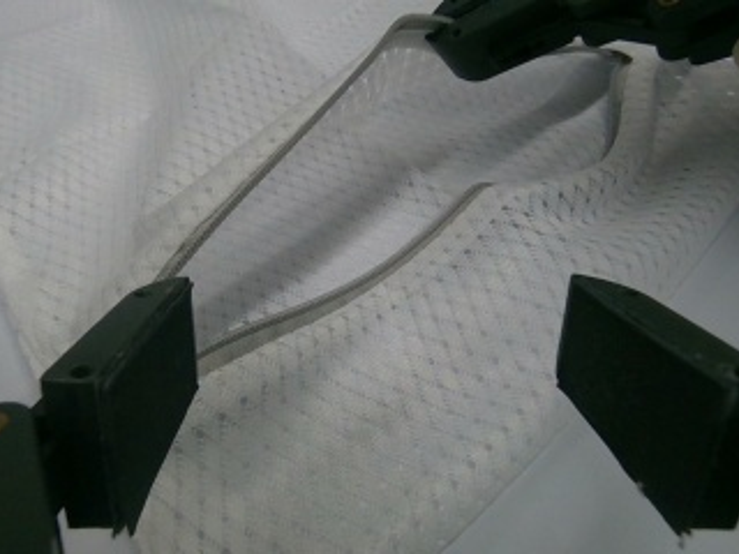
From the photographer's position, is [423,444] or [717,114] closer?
[423,444]

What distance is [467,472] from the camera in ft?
0.410

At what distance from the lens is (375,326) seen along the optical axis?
0.478 feet

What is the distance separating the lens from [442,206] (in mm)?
182

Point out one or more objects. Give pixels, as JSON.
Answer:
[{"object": "mesh", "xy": [389, 439]}]

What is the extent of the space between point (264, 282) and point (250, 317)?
0.013 meters

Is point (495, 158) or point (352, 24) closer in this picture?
point (495, 158)

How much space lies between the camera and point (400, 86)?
22.0 centimetres

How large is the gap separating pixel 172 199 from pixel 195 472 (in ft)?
0.305

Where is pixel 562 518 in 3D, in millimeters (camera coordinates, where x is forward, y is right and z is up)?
(121, 45, -57)

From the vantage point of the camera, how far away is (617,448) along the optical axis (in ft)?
0.281

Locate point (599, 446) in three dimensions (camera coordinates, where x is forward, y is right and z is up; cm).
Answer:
(13.4, 5.8, -4.4)

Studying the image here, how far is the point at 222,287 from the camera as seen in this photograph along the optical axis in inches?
5.97

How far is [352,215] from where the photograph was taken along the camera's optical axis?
175 mm

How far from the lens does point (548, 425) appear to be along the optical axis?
5.28 inches

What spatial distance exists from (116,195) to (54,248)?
2.9cm

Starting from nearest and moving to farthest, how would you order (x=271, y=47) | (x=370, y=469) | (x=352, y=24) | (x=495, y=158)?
(x=370, y=469) < (x=495, y=158) < (x=271, y=47) < (x=352, y=24)

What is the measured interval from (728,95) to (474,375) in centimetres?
17.1
